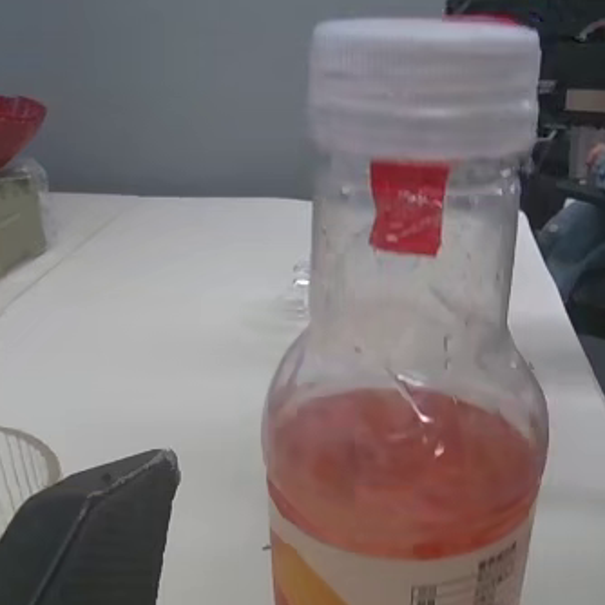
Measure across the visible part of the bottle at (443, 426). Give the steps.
Real size ≈ 5.9 cm
Endpoints: (263, 426), (546, 426)
Size in pixels = 546 - 263 = 283 px
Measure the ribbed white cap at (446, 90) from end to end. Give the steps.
Real size ≈ 3.6 cm
Endpoints: (310, 90), (537, 90)
Size in pixels = 537 - 310 = 227 px
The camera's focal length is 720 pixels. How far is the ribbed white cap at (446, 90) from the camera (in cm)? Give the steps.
Depth = focal length · real size / size in pixels = 720 · 3.6 / 227 = 11.4 cm
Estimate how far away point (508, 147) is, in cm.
11.3
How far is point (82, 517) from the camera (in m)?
0.072
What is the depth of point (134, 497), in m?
0.085
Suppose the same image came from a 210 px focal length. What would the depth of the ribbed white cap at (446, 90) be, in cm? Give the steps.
Depth = focal length · real size / size in pixels = 210 · 3.6 / 227 = 3.3 cm
